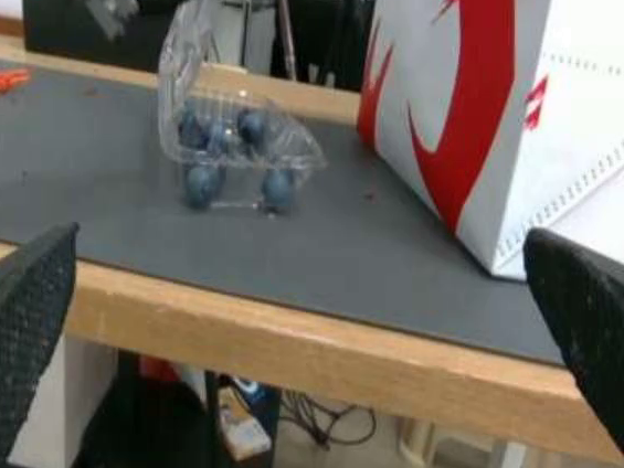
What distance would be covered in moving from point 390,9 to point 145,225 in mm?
261

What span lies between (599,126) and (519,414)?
0.140 meters

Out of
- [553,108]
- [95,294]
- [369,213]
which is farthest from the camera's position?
[369,213]

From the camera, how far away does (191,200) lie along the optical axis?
33.1 centimetres

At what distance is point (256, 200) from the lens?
35.4cm

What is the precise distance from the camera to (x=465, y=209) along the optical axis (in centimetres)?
34.5

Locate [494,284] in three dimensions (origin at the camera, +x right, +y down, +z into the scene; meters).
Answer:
(0.100, 0.021, 0.311)

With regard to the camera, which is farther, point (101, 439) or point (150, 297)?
point (101, 439)

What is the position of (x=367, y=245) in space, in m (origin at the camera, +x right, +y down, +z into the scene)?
(0.032, 0.005, 0.330)

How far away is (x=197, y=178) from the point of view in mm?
326

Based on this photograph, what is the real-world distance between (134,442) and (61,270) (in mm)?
1244

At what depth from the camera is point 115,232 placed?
282mm

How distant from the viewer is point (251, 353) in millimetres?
239

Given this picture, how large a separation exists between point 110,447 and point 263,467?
0.356 meters

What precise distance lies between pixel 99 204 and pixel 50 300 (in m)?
0.223

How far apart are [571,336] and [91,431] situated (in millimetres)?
1292

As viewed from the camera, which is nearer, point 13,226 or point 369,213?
point 13,226

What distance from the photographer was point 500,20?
0.317 meters

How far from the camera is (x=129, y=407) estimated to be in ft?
4.291

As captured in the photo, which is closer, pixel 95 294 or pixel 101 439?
pixel 95 294

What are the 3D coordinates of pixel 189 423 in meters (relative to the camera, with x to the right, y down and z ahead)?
(-0.308, 0.355, 1.320)

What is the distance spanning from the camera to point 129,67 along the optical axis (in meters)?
0.721

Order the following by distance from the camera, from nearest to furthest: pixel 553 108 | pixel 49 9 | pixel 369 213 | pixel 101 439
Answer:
pixel 553 108
pixel 369 213
pixel 49 9
pixel 101 439
